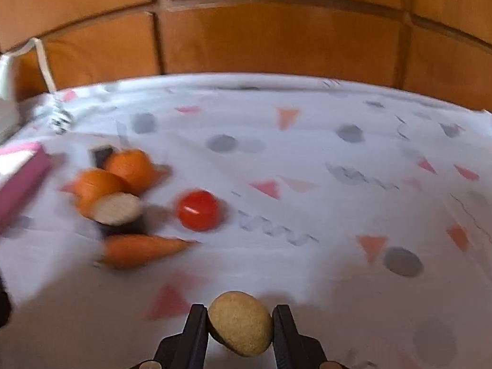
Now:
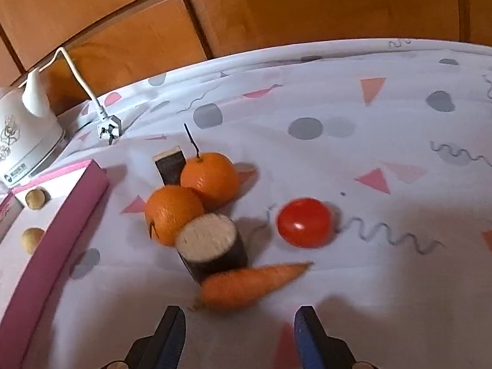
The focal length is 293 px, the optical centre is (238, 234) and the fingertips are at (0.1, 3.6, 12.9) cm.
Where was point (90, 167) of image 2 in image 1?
[36, 150]
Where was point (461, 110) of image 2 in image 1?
[370, 143]
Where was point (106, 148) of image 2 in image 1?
[54, 137]
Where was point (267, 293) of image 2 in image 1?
[156, 258]
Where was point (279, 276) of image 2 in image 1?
[167, 245]
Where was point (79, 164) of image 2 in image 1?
[27, 146]
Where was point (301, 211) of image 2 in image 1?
[194, 200]
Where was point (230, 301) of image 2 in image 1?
[123, 258]
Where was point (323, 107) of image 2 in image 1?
[241, 128]
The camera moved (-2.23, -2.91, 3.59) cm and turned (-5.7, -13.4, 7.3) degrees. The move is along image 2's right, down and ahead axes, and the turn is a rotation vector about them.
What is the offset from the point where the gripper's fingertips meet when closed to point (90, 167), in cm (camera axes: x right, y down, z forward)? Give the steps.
In image 1: (36, 150)
Lens distortion: too large to triangulate
Depth by eye ≈ 23.8 cm
Right of the camera ≈ -13.6 cm
Down from the camera ≈ -6.1 cm
Offset = (right, down, depth) − fingertips = (-13.6, -6.1, 23.8) − (0.1, 3.6, 12.9) = (-13.7, -9.7, 10.9) cm
Between the fingers? no
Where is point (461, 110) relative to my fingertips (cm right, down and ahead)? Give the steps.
In image 1: (370, 143)
Lens distortion: too large to triangulate
Depth by eye ≈ 19.7 cm
Right of the camera ≈ 21.0 cm
Down from the camera ≈ -11.7 cm
Offset = (right, down, depth) − fingertips = (21.0, -11.7, 19.7) − (0.1, 3.6, 12.9) = (20.9, -15.3, 6.8) cm
Between the fingers? no
